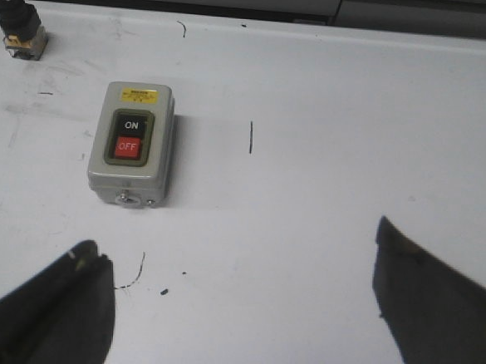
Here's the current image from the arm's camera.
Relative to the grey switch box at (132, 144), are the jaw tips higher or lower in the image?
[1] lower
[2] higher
[1]
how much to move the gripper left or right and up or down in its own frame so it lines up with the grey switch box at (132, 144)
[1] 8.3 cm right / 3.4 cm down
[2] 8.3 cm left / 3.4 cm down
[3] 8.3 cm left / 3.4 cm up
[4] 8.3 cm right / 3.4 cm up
[2]
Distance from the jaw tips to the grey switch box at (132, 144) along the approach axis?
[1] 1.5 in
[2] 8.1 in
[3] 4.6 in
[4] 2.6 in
[2]
